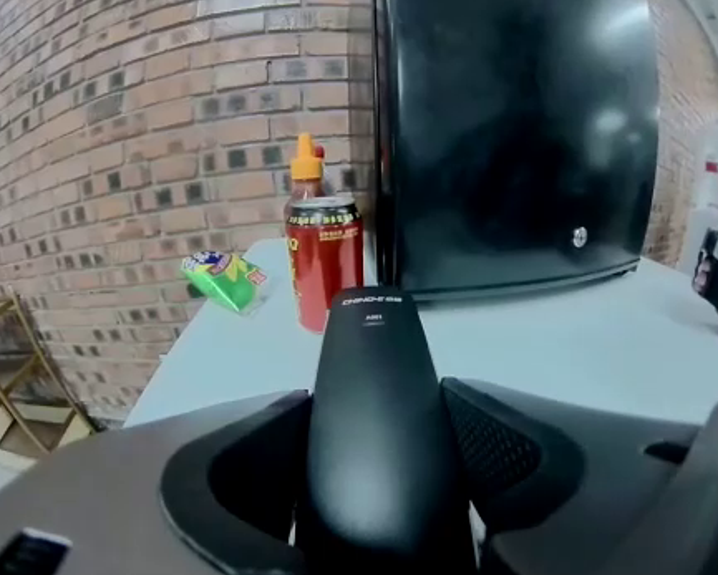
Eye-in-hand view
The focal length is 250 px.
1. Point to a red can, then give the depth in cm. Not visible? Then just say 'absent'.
327,260, 20.0 cm
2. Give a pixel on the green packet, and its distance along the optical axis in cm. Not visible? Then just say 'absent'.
223,277, 26.8 cm
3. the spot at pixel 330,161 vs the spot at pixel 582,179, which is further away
spot at pixel 330,161
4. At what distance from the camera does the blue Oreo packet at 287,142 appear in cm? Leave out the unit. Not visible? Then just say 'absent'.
absent
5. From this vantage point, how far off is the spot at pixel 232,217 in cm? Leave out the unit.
53.1
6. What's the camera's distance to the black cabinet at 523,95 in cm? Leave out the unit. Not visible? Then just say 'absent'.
15.2
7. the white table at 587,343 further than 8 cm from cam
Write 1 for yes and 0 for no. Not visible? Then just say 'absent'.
1
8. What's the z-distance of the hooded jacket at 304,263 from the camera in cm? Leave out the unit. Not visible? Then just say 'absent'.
absent
